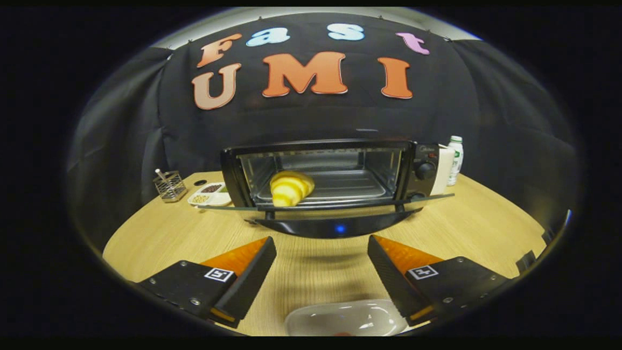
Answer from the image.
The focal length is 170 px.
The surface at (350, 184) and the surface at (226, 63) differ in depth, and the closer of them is the surface at (350, 184).
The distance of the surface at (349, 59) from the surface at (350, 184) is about 65 cm.
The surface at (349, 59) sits 58 cm from the camera.
